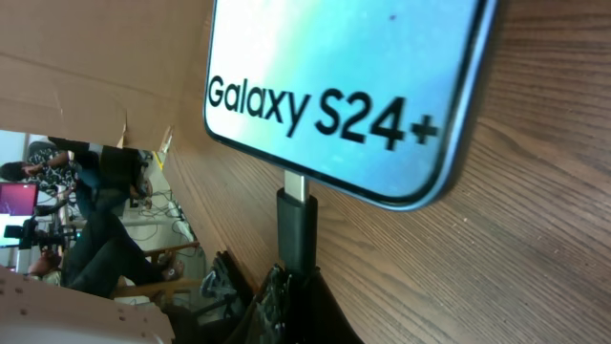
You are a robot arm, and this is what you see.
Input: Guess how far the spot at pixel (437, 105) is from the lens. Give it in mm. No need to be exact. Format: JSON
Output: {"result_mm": 48}
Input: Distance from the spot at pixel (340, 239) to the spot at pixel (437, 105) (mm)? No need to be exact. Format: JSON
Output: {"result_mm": 340}
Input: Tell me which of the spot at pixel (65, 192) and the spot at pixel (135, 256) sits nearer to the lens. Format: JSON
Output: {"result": "spot at pixel (135, 256)"}
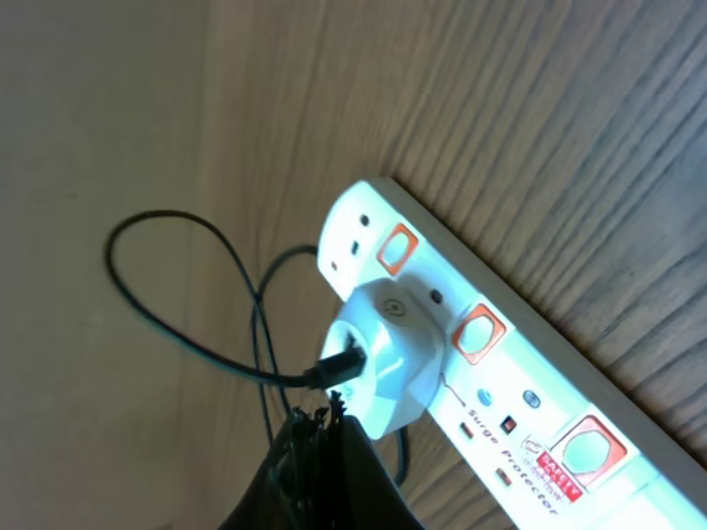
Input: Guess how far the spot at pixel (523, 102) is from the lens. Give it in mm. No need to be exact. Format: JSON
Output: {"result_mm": 186}
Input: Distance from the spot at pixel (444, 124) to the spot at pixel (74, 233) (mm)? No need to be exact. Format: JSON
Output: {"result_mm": 417}
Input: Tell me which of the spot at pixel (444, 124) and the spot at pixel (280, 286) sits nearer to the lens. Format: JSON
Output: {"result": "spot at pixel (444, 124)"}
